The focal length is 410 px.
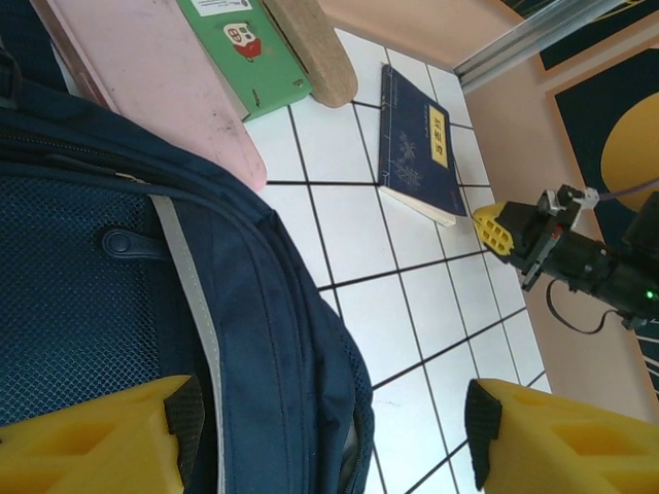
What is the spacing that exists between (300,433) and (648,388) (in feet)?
2.031

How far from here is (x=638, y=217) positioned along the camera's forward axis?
1.388 feet

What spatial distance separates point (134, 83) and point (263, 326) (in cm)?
18.0

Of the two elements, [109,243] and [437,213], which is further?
[437,213]

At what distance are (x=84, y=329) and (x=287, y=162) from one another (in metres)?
0.244

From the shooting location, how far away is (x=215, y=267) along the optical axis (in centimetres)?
21.7

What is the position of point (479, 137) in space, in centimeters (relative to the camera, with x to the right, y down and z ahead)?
(27.8, -20.6, 74.4)

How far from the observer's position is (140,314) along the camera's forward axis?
0.619 feet

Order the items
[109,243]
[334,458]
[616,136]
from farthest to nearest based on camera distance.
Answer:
1. [616,136]
2. [334,458]
3. [109,243]

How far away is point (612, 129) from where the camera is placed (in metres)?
0.606

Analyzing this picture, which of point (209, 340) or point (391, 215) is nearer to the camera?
point (209, 340)

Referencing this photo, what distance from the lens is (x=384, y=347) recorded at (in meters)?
0.400

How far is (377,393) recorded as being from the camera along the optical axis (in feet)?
1.236

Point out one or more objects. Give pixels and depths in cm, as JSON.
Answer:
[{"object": "dark blue book", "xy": [412, 144], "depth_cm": 51.3}]

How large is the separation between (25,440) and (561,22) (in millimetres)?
782

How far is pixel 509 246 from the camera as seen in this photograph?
469 millimetres

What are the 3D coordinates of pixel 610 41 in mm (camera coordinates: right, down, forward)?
(417, -307, 595)

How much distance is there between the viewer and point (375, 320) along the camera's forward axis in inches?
15.77
